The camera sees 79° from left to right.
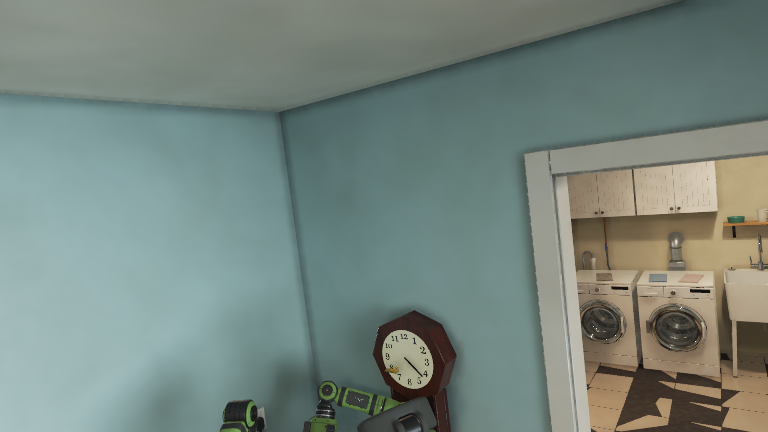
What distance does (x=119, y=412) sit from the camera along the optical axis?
1.323 metres

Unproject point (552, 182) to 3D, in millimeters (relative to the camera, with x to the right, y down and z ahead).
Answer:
(463, -92, 1289)

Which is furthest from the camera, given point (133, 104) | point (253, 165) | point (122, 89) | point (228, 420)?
point (253, 165)

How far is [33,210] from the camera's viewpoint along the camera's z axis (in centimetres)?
118.6

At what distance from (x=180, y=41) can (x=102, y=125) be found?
55.9 centimetres

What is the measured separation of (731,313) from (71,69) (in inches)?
195.94

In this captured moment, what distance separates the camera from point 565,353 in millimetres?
1318

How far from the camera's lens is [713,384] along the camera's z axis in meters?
4.094

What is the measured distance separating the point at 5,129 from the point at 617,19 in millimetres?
1524

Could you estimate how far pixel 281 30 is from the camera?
3.112ft

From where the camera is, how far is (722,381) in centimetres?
412.6

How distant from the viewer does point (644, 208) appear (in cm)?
463.2

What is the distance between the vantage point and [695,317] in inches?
164.56

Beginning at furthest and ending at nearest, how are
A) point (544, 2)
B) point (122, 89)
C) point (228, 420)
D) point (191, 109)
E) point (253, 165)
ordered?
point (253, 165) → point (191, 109) → point (122, 89) → point (228, 420) → point (544, 2)

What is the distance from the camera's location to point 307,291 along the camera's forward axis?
1909mm

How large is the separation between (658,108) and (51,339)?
1617mm

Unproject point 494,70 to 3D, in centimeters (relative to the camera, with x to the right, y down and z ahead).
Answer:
(31.7, -41.7, 134.7)

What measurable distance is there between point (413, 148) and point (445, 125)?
0.136 metres

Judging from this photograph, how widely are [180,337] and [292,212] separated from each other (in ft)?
2.088

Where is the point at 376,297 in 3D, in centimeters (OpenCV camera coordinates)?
(-2.7, 29.6, 170.5)

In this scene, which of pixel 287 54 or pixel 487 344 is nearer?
pixel 287 54

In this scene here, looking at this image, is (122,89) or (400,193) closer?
(122,89)

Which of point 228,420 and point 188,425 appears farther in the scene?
point 188,425
